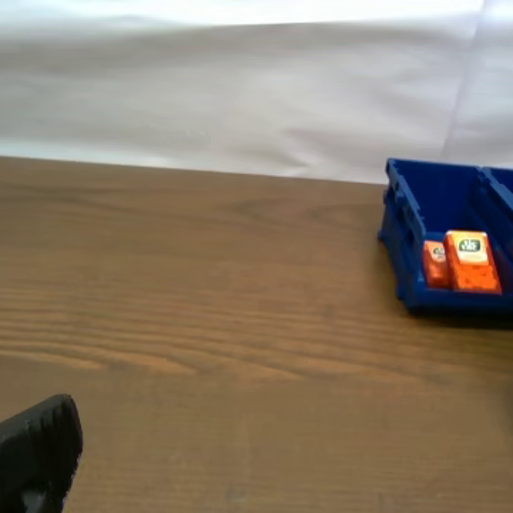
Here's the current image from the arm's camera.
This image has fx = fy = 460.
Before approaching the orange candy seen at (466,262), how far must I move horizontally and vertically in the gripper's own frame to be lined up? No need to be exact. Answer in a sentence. To center the orange candy seen at (466,262) on the tool axis, the gripper moves 13 cm right and 10 cm down.
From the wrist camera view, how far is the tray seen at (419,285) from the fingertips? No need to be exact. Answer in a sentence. The distance from the fingertips to the tray seen at (419,285) is 28 cm.
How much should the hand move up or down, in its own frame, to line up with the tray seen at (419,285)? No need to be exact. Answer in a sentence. The gripper's vertical error to the tray seen at (419,285), expressed in its own frame, is 11 cm down.
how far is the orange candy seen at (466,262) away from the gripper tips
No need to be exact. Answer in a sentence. The orange candy seen at (466,262) sits 32 cm from the gripper's fingertips.
